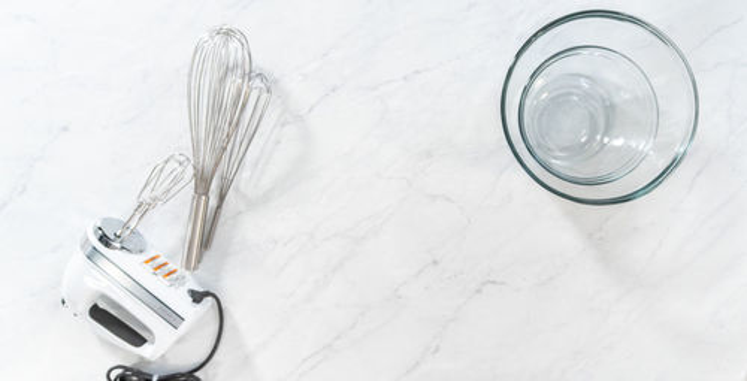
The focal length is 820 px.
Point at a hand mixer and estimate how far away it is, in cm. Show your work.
Position in the image: (133, 275)
Opposite edges: (123, 347), (156, 165)
Span in pixels = √((156 - 123)² + (347 - 165)²) = 185 px
True span ≈ 21.3 cm
Depth = focal length × true span / span in pixels = 820 × 21.3 / 185 = 94.4 cm
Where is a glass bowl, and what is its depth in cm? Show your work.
Position in the image: (599, 106)
Opposite edges: (501, 103), (696, 111)
Span in pixels = √((696 - 501)² + (111 - 103)²) = 195 px
True span ≈ 22.5 cm
Depth = focal length × true span / span in pixels = 820 × 22.5 / 195 = 94.6 cm
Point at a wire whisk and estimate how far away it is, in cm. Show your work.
Position in the image: (212, 117)
Opposite edges: (188, 269), (227, 27)
Span in pixels = √((227 - 188)² + (269 - 27)²) = 245 px
True span ≈ 29.5 cm
Depth = focal length × true span / span in pixels = 820 × 29.5 / 245 = 98.7 cm
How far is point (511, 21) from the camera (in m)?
0.97
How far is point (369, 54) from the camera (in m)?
0.98
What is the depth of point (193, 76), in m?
0.99
